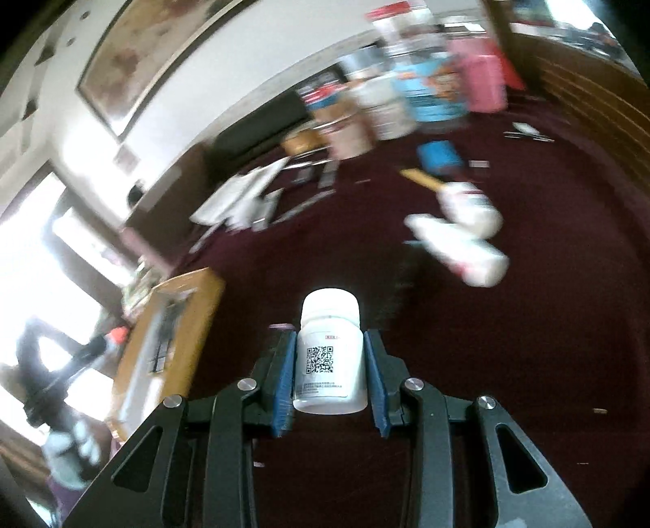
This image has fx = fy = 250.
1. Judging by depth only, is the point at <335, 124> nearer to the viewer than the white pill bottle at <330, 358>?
No
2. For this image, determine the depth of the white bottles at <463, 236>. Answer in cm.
19.0 cm
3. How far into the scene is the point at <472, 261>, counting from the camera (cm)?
16.8 cm
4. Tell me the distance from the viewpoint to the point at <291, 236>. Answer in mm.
356 mm
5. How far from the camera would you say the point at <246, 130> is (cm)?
140.2 cm
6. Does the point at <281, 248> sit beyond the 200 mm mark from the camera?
Yes
